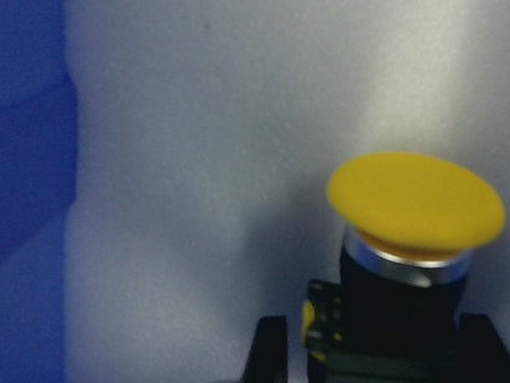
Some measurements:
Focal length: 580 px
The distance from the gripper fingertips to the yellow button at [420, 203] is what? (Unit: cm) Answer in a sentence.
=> Right now, the yellow button at [420, 203] is 5.6 cm from the gripper tips.
